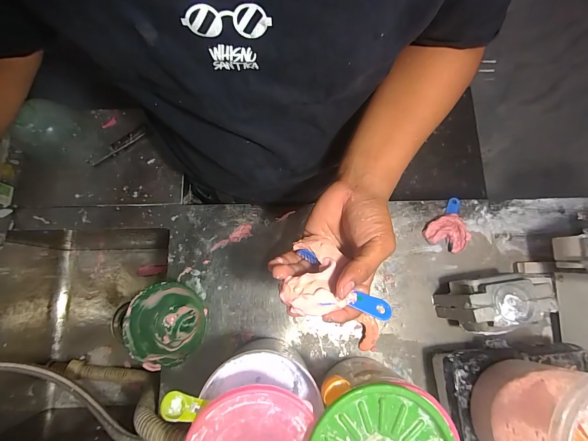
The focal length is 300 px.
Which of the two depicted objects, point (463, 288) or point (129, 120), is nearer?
point (463, 288)

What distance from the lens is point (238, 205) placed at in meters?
0.56

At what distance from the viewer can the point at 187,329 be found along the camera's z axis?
50.1 cm

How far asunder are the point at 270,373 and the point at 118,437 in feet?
0.96

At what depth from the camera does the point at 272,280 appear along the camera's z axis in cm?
53.5

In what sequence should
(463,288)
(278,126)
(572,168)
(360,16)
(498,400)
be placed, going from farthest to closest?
(572,168), (463,288), (498,400), (278,126), (360,16)

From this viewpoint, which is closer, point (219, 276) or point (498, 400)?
point (498, 400)

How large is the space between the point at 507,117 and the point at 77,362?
2015mm

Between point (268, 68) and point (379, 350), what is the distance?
47.1 cm

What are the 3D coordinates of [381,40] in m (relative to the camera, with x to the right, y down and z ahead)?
(0.073, -0.149, 0.246)

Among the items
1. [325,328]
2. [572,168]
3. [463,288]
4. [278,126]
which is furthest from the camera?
[572,168]

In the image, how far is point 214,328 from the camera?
51.7 centimetres

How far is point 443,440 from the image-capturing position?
0.34 m

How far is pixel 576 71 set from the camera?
1.57 metres

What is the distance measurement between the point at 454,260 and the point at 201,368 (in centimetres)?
49.1

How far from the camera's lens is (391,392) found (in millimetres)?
341

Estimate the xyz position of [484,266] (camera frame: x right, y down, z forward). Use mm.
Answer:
(354, 85, 549)

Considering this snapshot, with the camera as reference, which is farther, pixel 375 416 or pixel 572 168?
pixel 572 168

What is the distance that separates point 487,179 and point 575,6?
1172 mm

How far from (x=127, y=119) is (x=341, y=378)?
0.59 m

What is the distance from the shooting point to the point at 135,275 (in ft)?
2.64

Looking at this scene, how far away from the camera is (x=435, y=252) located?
553 mm

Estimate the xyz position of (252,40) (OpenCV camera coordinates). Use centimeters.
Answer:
(-3.3, -14.3, 23.4)
